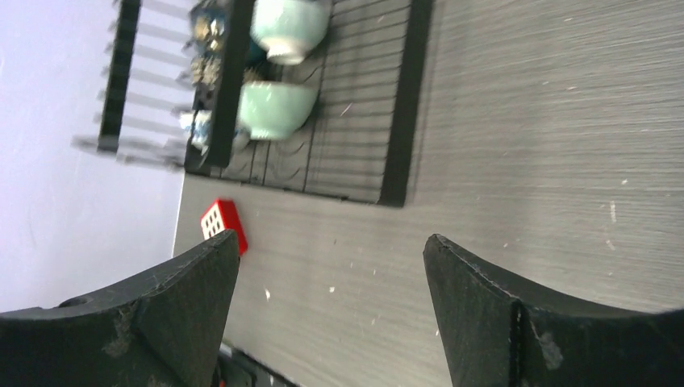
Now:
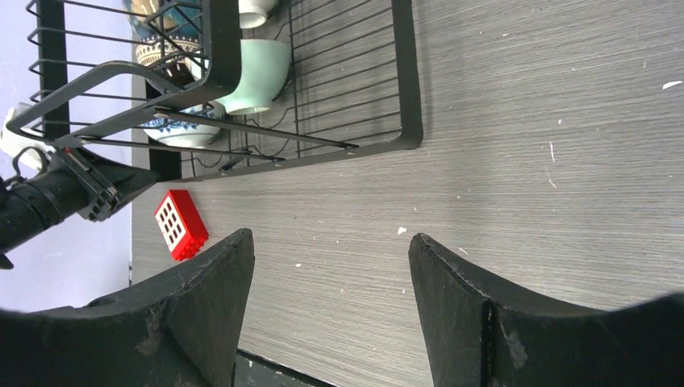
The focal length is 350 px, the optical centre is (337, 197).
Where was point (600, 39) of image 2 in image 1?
[678, 102]
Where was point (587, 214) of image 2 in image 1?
[648, 283]
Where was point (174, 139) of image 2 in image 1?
hidden
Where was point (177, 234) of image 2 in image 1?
hidden
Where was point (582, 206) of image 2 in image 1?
[643, 274]
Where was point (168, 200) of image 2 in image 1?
[214, 208]
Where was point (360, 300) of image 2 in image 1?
[390, 335]
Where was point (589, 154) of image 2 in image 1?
[655, 220]
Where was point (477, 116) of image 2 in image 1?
[533, 166]
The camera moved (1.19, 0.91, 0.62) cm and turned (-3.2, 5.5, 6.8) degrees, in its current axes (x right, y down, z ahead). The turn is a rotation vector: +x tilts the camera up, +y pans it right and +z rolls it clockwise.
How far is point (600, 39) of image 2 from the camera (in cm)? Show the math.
Same point in image 1: (678, 102)
Lens distortion: small
Without the rotation = (678, 102) rotated by (3.2, -5.5, -6.8) degrees = (610, 54)
Parallax in y = 54 − 39 = 15 px
Pixels from centre = 54 − 197 = -143 px
Depth = (focal length × move down − pixels from centre × move ahead) / parallax = (350 × 0.91 − (-143) × 0.62) / 15 = (318.5 − (-88.66)) / 15 = 407.16 / 15 = 27.1 cm
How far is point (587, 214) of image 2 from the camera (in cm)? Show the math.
Same point in image 1: (648, 283)
Lens distortion: small
Without the rotation = (648, 283) rotated by (3.2, -5.5, -6.8) degrees = (596, 225)
Parallax in y = 225 − 214 = 11 px
Pixels from centre = 225 − 197 = 28 px
Depth = (focal length × move down − pixels from centre × move ahead) / parallax = (350 × 0.91 − 28 × 0.62) / 11 = (318.5 − 17.36) / 11 = 301.14 / 11 = 27.4 cm
